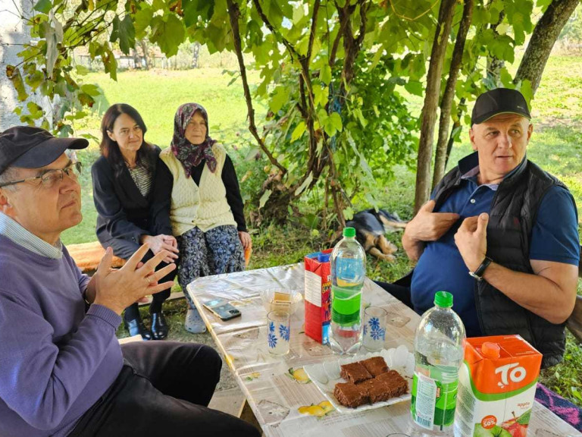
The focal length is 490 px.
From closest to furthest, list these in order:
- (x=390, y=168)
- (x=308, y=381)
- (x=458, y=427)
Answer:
(x=458, y=427)
(x=308, y=381)
(x=390, y=168)

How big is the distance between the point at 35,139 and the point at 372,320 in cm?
116

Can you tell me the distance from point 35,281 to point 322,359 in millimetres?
865

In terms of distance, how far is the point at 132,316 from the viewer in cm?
325

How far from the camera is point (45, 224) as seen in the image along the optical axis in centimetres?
147

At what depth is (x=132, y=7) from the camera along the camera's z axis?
2.06 meters

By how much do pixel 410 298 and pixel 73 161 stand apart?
1.58 metres

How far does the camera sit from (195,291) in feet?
6.50

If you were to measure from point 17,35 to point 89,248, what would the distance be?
261cm

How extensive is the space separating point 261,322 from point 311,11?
1.84 meters

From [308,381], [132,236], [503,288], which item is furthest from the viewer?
[132,236]

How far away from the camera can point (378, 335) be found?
1.53 metres

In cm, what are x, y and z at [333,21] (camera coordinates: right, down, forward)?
(29, -136, 341)

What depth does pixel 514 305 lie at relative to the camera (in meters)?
1.79

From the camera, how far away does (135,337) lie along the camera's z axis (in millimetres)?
2375

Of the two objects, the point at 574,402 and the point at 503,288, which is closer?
the point at 503,288

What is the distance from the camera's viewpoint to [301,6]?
92.3 inches

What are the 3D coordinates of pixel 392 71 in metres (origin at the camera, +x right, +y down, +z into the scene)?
(0.72, -1.05, 3.54)

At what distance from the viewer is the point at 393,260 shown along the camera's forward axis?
14.2ft

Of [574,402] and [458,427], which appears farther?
[574,402]

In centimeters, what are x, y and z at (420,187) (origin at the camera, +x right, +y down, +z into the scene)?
(74, -18, 285)

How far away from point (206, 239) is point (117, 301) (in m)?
1.92
